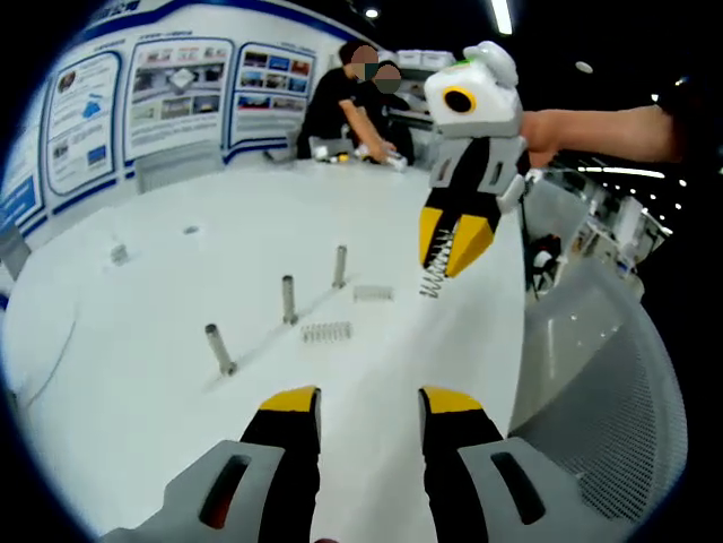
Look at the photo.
(1) I'm trying to tell which is farther from the camera, the surface at (559, 347) or the surface at (280, 379).
(A) the surface at (280, 379) (B) the surface at (559, 347)
Solution: (B) the surface at (559, 347)
(2) Could you work out the distance between the surface at (192, 275) and the surface at (517, 318)?
(A) 13.8 inches (B) 19.6 inches (C) 39.8 inches (D) 27.9 inches
Solution: (B) 19.6 inches
(3) closer one? the surface at (233, 163) / the surface at (226, 402)
(A) the surface at (226, 402) (B) the surface at (233, 163)
Solution: (A) the surface at (226, 402)
(4) I want to know how far the surface at (517, 318) is from the camera.
(A) 25.9 inches (B) 12.6 inches
Solution: (B) 12.6 inches
(5) In this photo, does the surface at (427, 416) lie less than 1.6 inches from the point the shot was taken from?
(A) Yes (B) No
Solution: (B) No
(6) What's the range from the camera to the surface at (192, 275)?
(A) 11.2 inches (B) 23.4 inches (C) 49.0 inches (D) 5.3 inches
Solution: (A) 11.2 inches
(7) how far away is the surface at (233, 163) from the surface at (280, 379)
(A) 92.8 inches (B) 142.4 inches
Solution: (A) 92.8 inches
